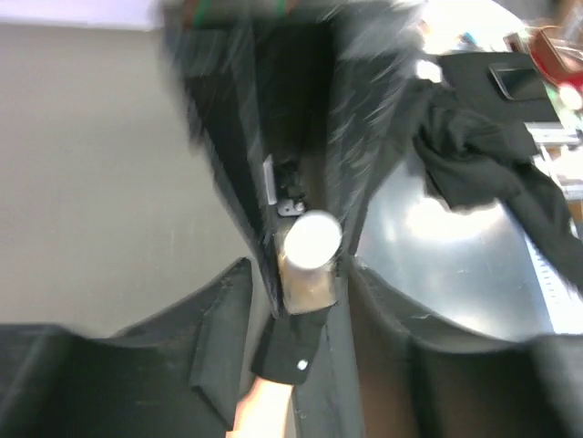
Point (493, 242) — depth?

Looks like 63.8 centimeters.

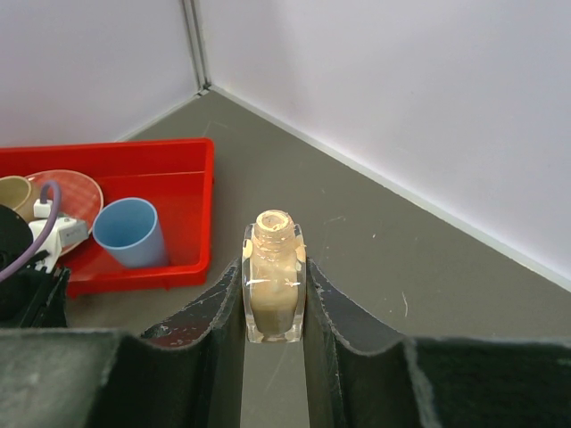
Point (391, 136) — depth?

Looks like 67.4 centimeters.

